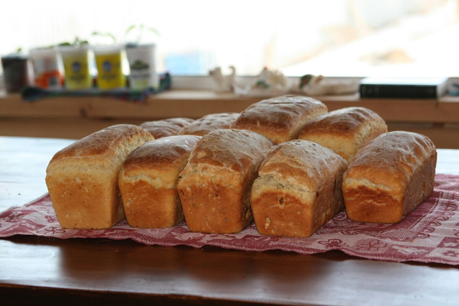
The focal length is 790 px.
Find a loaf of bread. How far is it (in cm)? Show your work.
Location: (91, 177)
Edges: (62, 227), (124, 124)
Size in the image = sqrt((124 - 62)^2 + (227 - 124)^2) = 120 px
True size: about 16.7 cm
Distance = focal length * true size / size in the image = 790 * 16.7 / 120 = 109.9 cm
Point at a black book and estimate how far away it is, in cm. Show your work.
Location: (404, 87)
Edges: (360, 87), (446, 87)
Size in the image = 446 - 360 = 86 px
True size: about 18.4 cm
Distance = focal length * true size / size in the image = 790 * 18.4 / 86 = 169.0 cm
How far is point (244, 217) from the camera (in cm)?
107.6
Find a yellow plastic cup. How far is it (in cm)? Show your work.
Location: (76, 67)
Edges: (72, 46), (80, 89)
Size in the image = sqrt((80 - 72)^2 + (89 - 46)^2) = 44 px
True size: about 10.4 cm
Distance = focal length * true size / size in the image = 790 * 10.4 / 44 = 186.7 cm
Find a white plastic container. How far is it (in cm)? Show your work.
Location: (142, 66)
Edges: (140, 44), (144, 88)
Size in the image = sqrt((144 - 140)^2 + (88 - 44)^2) = 44 px
True size: about 10.3 cm
Distance = focal length * true size / size in the image = 790 * 10.3 / 44 = 184.9 cm
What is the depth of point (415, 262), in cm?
99.3
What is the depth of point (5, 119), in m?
2.022
